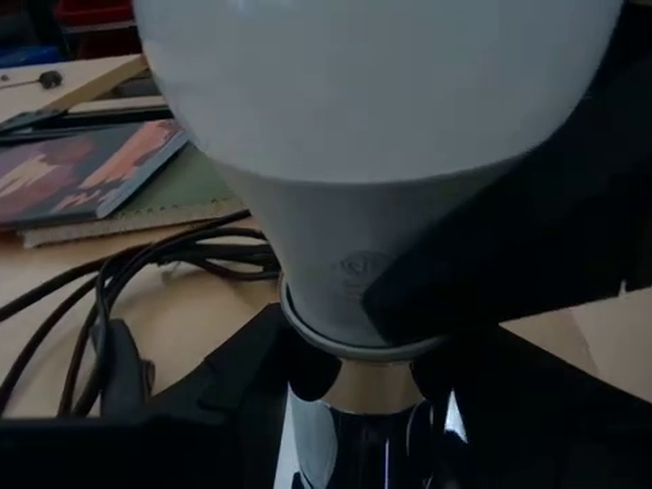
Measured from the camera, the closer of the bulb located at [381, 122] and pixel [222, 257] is the bulb located at [381, 122].
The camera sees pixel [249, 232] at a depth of 10 inches.
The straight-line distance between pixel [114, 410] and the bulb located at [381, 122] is 7 inches.
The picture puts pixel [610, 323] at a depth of 8 inches.
